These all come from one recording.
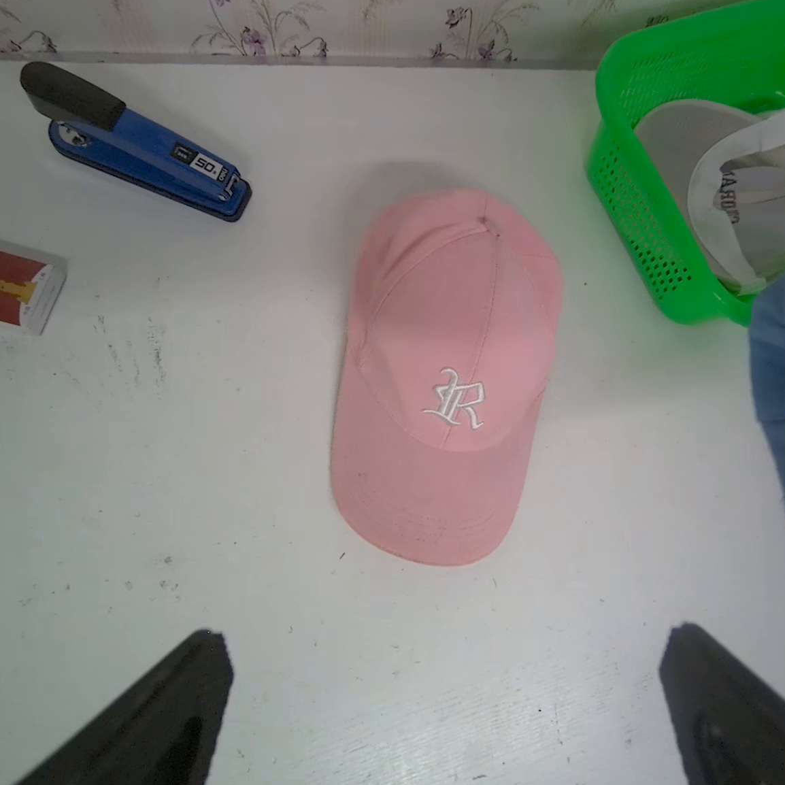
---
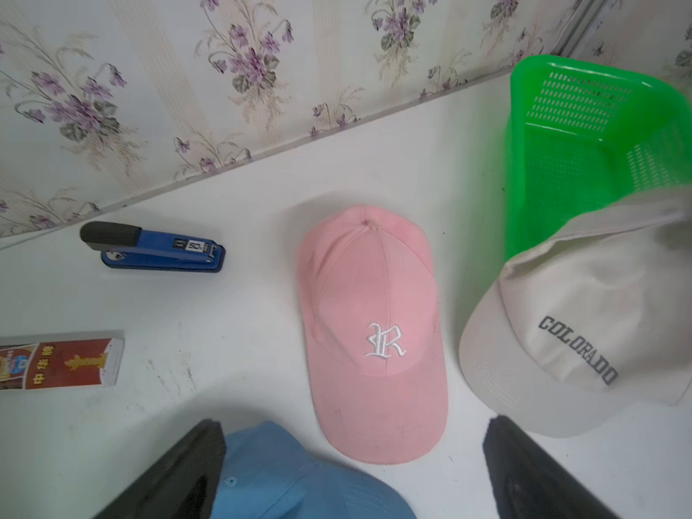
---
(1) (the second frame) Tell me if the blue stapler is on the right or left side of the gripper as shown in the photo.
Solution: left
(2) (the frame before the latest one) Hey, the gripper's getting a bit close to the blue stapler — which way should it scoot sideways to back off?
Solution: right
